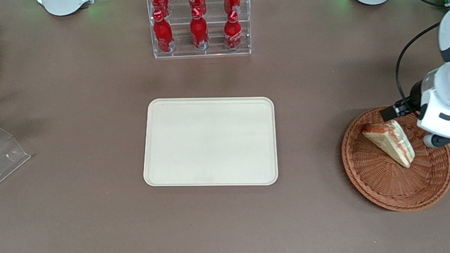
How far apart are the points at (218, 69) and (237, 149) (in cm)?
26.7
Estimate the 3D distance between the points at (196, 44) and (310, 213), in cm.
60.4
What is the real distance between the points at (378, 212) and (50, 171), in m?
0.912
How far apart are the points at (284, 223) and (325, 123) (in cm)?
31.1
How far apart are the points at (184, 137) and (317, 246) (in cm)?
46.4
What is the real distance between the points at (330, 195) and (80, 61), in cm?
86.3
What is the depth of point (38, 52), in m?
1.260
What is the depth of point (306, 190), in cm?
104.9
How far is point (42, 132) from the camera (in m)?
1.150
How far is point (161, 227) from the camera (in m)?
1.028
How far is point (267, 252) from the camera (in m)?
0.991
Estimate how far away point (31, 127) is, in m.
1.158
